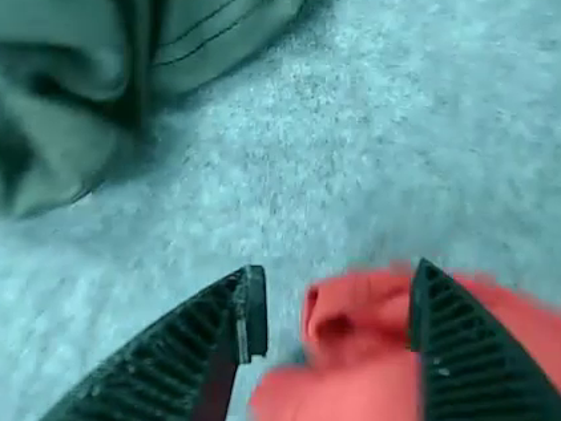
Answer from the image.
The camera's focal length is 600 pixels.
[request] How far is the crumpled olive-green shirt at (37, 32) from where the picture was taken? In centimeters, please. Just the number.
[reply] 12.2
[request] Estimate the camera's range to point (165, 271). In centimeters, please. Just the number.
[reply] 19.2
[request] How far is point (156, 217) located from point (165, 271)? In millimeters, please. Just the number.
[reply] 17
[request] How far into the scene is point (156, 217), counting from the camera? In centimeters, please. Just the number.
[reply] 19.1
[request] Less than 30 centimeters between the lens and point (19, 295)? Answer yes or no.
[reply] yes
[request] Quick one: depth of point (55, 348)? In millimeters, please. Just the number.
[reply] 192
